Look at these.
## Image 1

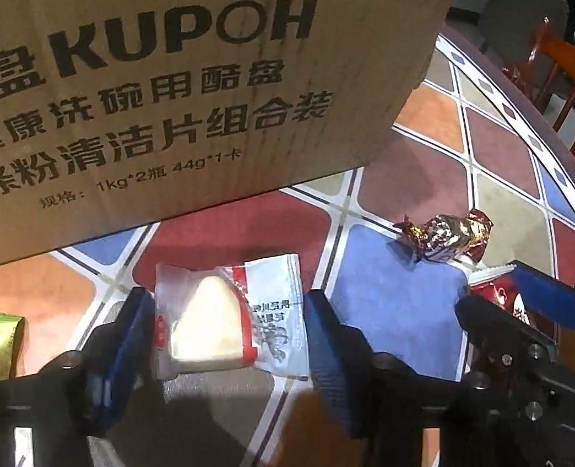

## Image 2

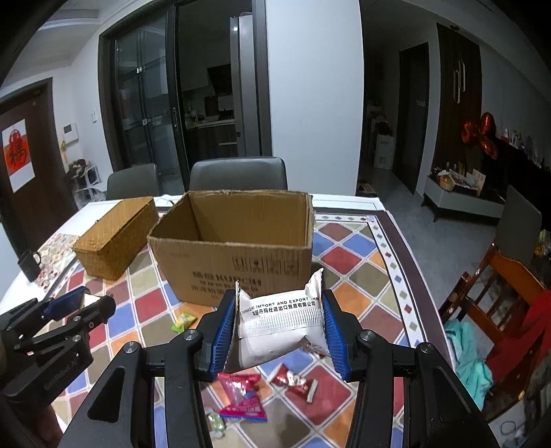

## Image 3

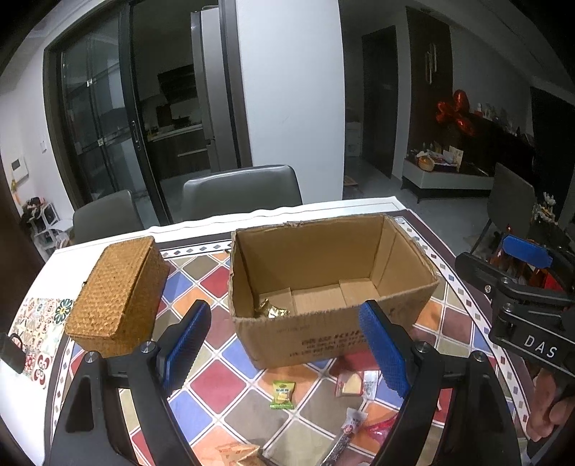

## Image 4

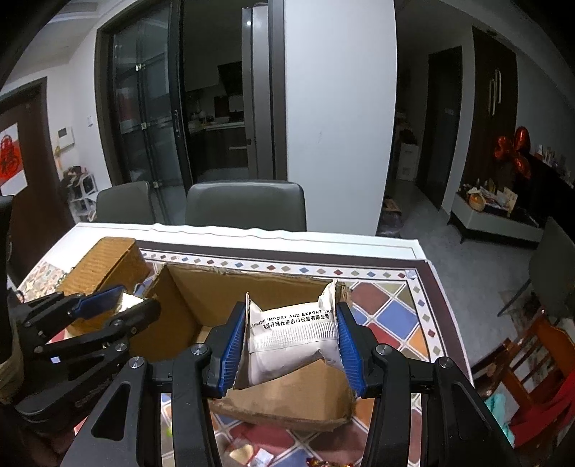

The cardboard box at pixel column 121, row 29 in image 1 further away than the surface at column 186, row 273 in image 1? No
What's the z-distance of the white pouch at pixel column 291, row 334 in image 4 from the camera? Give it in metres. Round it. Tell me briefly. 0.09 m, roughly.
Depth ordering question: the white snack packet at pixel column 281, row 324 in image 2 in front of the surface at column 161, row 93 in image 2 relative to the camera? Yes
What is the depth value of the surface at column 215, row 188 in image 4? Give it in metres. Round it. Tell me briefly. The depth is 0.61 m.
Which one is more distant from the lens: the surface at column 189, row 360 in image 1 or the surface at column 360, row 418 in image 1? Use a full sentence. The farther one is the surface at column 189, row 360 in image 1.
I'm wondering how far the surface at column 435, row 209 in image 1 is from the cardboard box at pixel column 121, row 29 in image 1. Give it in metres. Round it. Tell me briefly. About 0.16 m.
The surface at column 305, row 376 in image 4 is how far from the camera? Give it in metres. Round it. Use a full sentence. The camera is 0.28 m from the surface at column 305, row 376 in image 4.
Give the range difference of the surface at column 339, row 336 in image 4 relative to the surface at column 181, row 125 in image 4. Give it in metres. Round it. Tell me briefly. Estimated -1.10 m.
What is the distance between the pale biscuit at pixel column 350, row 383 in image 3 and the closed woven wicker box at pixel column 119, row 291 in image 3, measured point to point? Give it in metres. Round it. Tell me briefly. ~0.39 m
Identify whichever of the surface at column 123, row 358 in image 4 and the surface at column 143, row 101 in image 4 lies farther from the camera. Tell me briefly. The surface at column 143, row 101 in image 4.
